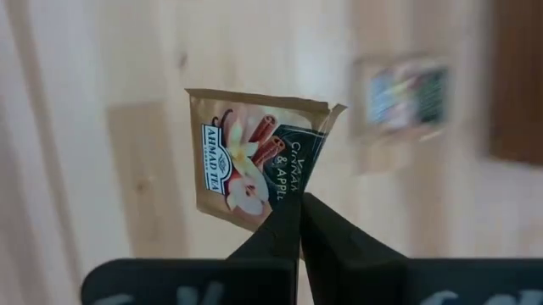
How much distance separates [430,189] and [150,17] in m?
0.249

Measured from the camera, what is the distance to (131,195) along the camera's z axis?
0.192 metres

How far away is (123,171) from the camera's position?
19.0 cm

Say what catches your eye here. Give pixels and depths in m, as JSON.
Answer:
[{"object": "pale beige tea sachet", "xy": [255, 161], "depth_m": 0.125}]

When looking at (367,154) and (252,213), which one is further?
(367,154)

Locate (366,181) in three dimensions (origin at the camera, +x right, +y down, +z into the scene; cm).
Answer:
(7.5, 2.2, 22.0)

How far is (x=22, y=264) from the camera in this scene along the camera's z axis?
188 millimetres

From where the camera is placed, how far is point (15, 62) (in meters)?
0.170

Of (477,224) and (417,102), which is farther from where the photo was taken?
(477,224)

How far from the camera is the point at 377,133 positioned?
0.698ft

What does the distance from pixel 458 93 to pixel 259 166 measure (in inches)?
7.57

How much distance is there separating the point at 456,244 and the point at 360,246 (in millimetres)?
235

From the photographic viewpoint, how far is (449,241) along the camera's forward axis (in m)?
0.240

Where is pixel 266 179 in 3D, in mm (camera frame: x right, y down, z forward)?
(-2, 11, 125)

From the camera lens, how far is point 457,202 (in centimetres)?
23.6

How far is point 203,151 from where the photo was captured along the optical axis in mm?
136

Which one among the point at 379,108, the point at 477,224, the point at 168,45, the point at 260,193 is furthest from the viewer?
the point at 477,224

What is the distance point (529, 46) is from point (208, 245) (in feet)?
0.891
